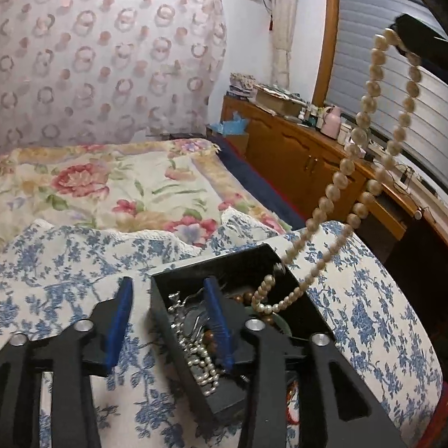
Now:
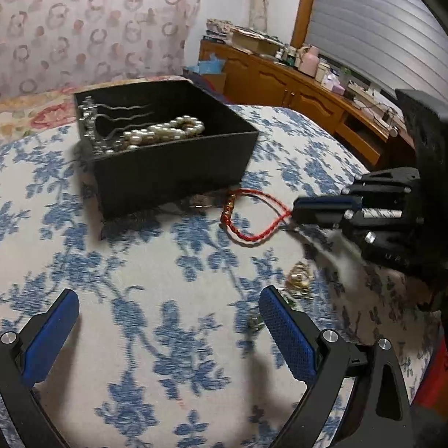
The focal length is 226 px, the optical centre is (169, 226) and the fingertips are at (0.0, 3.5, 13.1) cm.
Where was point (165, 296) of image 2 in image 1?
out of view
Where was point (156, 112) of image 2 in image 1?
[231, 282]
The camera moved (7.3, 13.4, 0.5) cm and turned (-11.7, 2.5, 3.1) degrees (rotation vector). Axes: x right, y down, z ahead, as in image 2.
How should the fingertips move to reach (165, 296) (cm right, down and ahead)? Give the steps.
Same point in image 1: out of view, so can't triangulate
Depth by eye ~ 13.2 cm
Right of the camera = (x - centre x) * depth / focal length = (165 - 169) * 13.2 / 226 = -0.2 cm
Down from the camera = (y - centre y) * depth / focal length = (296 - 226) * 13.2 / 226 = 4.1 cm
Offset = (right, down, depth) - fingertips = (-0.2, 4.1, 13.2) - (0.0, 3.5, 13.1) = (-0.2, 0.6, 0.1) cm
Between the fingers? yes
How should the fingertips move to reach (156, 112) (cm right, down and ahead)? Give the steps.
Same point in image 1: (231, 282)
Lens distortion: too large to triangulate
Depth by eye ~ 23.1 cm
Right of the camera ~ -1.5 cm
Down from the camera ~ -12.8 cm
Offset = (right, down, depth) - fingertips = (-1.5, -12.8, 23.1) - (0.0, 3.5, 13.1) = (-1.5, -16.3, 10.0) cm
Between the fingers? no
